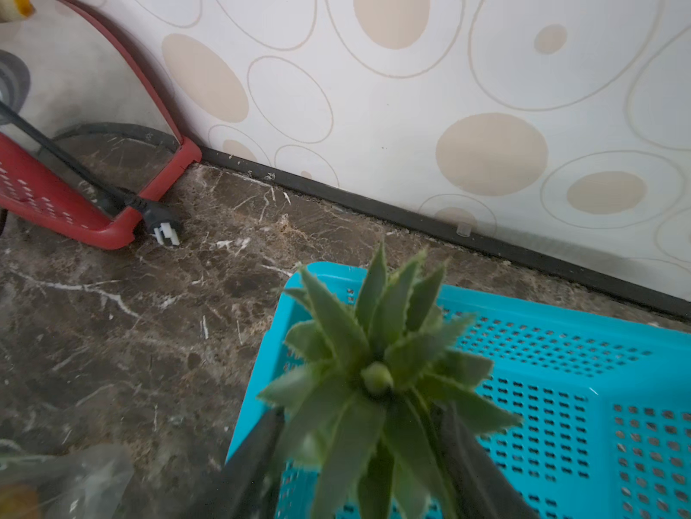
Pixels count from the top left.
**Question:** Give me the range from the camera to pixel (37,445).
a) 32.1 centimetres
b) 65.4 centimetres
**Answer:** a

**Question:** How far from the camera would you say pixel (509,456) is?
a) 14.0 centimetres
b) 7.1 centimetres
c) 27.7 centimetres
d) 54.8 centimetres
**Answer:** c

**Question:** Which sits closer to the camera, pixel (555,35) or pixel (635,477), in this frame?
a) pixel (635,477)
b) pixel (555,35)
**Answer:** b

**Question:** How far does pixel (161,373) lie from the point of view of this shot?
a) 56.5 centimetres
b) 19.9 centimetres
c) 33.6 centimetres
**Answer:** c

